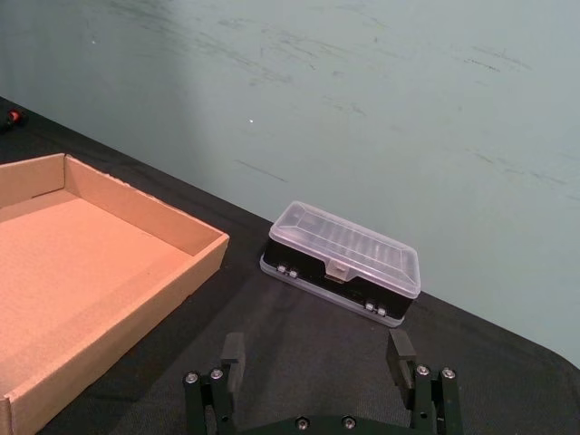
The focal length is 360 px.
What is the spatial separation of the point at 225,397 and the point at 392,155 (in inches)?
22.23

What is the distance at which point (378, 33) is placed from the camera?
56.6cm

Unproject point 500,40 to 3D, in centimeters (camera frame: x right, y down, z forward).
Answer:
(30.7, -26.0, 51.5)

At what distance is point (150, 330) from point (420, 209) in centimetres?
51.6

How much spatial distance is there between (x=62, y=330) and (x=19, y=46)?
87.4 centimetres

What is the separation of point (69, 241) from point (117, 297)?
82 mm

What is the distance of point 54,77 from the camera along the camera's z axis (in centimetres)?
81.0

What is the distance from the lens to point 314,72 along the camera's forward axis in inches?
24.51

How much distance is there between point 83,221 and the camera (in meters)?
0.34

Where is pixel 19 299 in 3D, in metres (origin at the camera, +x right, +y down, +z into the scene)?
(-0.190, 0.057, 0.249)

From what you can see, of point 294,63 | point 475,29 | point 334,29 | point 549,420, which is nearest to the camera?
point 549,420

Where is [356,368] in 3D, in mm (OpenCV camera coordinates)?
(55, 124, 294)

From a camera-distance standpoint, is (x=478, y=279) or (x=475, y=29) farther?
(x=478, y=279)

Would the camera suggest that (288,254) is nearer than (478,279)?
Yes

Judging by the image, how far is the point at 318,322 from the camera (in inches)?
12.92

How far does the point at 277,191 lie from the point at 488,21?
445 mm

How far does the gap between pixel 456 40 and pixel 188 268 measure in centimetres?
51.9

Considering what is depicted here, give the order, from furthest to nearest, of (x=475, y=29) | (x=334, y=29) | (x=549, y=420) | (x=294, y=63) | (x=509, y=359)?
(x=294, y=63) > (x=334, y=29) > (x=475, y=29) > (x=509, y=359) > (x=549, y=420)

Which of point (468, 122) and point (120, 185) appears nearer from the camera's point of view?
point (120, 185)

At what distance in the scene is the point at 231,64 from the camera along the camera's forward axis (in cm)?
66.8

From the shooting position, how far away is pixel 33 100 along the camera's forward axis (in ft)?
2.80

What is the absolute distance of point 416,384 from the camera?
128 millimetres

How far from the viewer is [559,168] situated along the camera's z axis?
1.776 feet
